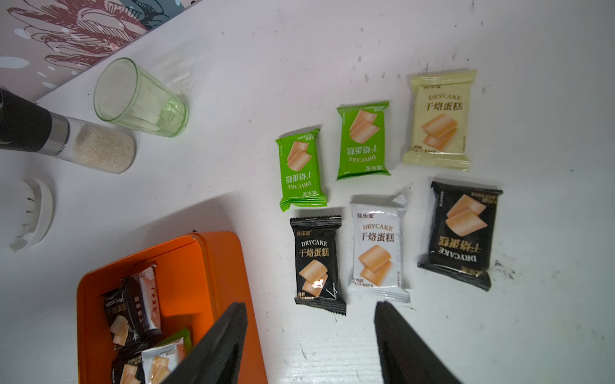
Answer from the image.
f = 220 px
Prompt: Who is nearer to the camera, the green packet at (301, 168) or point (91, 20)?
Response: green packet at (301, 168)

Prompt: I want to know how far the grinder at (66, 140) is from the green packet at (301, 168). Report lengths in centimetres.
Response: 29

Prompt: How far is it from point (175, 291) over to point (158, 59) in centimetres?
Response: 33

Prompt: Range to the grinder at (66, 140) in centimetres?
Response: 26

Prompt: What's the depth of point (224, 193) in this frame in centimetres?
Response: 27

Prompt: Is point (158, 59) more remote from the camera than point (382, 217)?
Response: yes

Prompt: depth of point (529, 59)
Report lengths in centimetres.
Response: 20

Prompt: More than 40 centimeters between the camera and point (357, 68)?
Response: no

